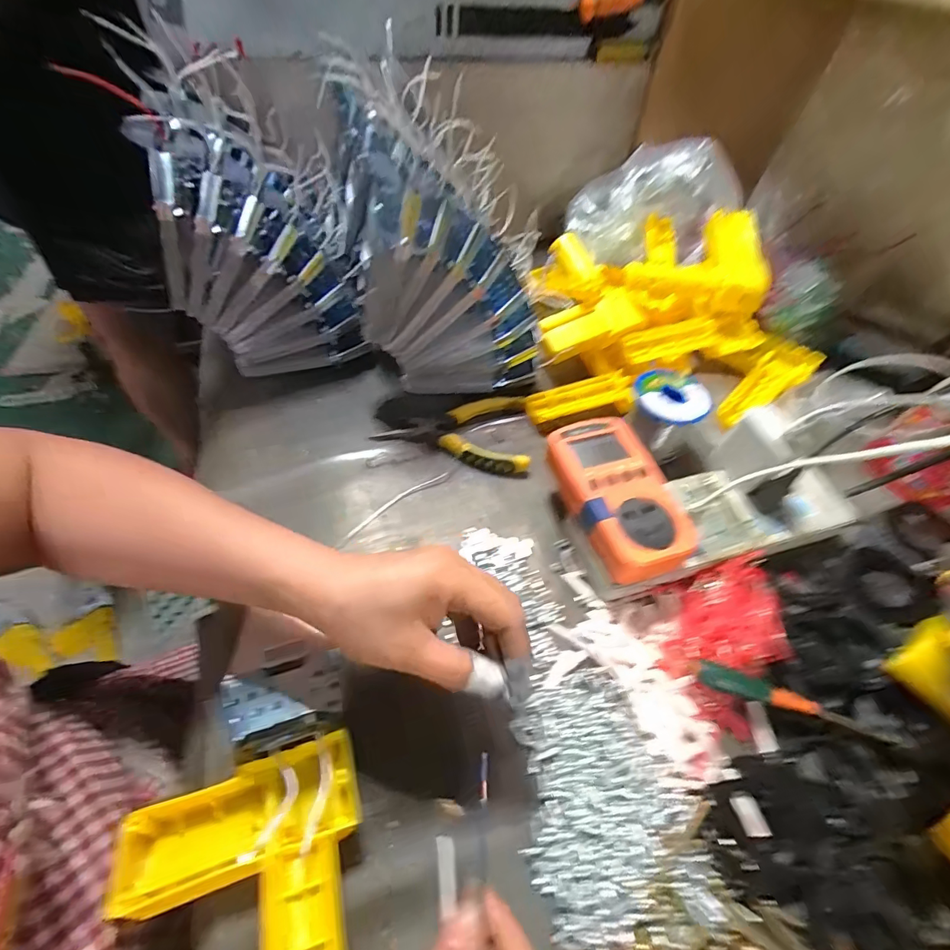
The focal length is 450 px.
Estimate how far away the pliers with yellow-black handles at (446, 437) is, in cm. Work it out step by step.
Edge pixels: (379, 404), (524, 412)
Real span across the view ≈ 13.8 cm
Apparent span = sqrt((524 - 379)^2 + (412 - 404)^2) = 145 px
Depth = focal length * real span / apparent span = 450 * 13.8 / 145 = 42.8 cm
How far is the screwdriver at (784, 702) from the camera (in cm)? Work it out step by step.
Edge pixels: (692, 669), (900, 738)
Real span across the view ≈ 14.0 cm
Apparent span = sqrt((900 - 692)^2 + (738 - 669)^2) = 219 px
Depth = focal length * real span / apparent span = 450 * 14.0 / 219 = 28.8 cm
